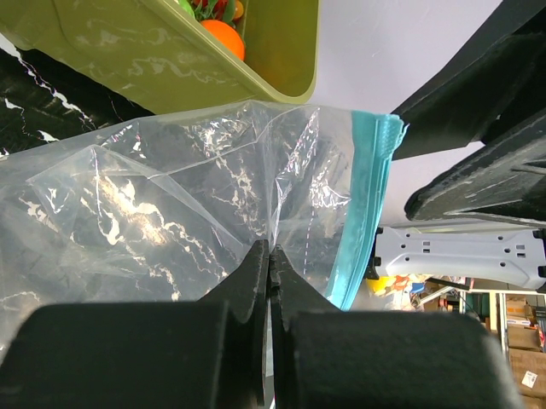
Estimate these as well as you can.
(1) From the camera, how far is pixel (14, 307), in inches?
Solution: 10.2 inches
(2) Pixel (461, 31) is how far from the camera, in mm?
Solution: 532 millimeters
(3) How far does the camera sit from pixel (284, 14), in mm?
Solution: 390 millimeters
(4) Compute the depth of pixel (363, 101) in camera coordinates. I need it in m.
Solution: 0.678 meters
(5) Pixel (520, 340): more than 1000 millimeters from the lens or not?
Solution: yep
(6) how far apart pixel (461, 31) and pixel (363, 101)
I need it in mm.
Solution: 202 millimeters
